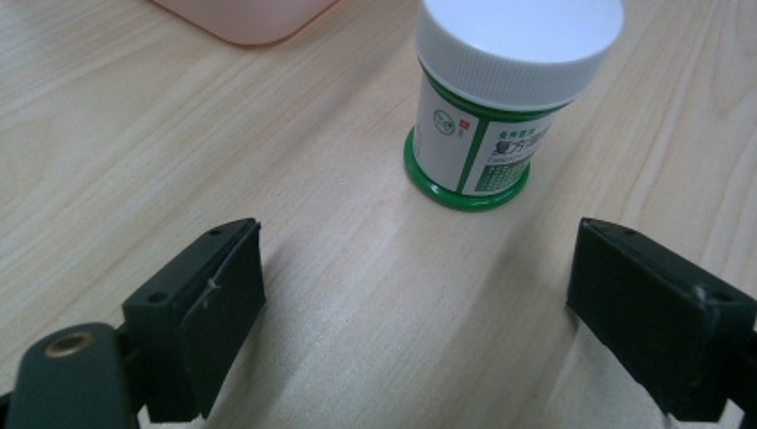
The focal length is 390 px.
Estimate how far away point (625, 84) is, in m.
0.15
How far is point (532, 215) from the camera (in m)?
0.12
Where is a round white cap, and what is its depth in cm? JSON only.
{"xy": [513, 52], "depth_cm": 7.0}
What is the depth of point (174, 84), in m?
0.14
